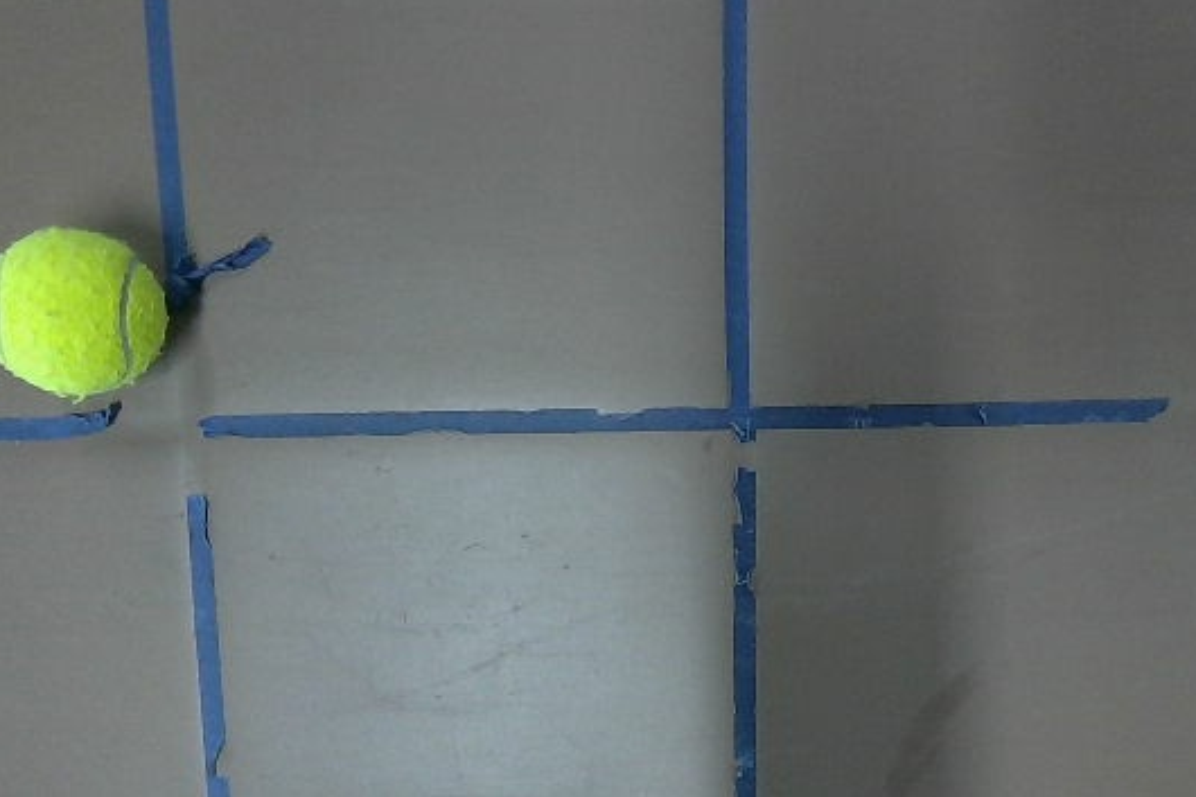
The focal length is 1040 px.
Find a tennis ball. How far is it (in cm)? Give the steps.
Position in the image: (68, 314)
Opposite edges: (13, 371), (131, 252)
Apparent size = √((131 − 13)² + (371 − 252)²) = 168 px
Real size ≈ 6.3 cm
Distance = focal length × real size / apparent size = 1040 × 6.3 / 168 = 39.0 cm
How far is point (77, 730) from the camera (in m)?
0.472
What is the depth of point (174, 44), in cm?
43.3
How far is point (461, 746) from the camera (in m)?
0.473
